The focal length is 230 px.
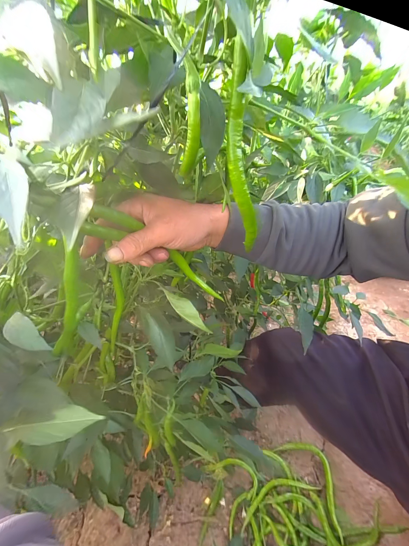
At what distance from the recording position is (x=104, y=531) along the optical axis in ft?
1.961

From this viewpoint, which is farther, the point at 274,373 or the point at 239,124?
the point at 274,373

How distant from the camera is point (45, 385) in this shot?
26.6 cm

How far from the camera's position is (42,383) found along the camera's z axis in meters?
0.265

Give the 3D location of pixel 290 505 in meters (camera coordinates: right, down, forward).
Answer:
(0.222, 0.596, 0.594)

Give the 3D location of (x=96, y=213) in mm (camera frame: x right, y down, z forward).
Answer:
(-99, -54, 211)

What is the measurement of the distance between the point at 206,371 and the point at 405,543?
592mm

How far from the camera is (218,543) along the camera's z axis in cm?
56.5

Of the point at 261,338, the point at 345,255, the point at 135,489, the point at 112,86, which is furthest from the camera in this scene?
the point at 135,489

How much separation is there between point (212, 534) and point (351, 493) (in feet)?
1.195

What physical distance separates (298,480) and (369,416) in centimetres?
42.0

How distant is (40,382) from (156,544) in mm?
620

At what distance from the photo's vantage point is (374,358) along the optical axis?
16.89 inches

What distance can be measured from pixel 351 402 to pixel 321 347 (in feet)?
0.376

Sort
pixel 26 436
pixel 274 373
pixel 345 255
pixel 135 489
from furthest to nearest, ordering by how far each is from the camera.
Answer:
pixel 135 489 → pixel 274 373 → pixel 345 255 → pixel 26 436

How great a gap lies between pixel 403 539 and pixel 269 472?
0.292 metres

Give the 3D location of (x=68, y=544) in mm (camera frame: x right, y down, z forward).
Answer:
(-350, 697, 598)

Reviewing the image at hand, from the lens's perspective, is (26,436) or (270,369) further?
(270,369)

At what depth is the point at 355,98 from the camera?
1.333ft

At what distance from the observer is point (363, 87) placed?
398 mm

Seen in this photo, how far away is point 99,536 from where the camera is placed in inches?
23.23

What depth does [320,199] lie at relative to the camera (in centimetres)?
40.5

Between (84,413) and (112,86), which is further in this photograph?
(84,413)
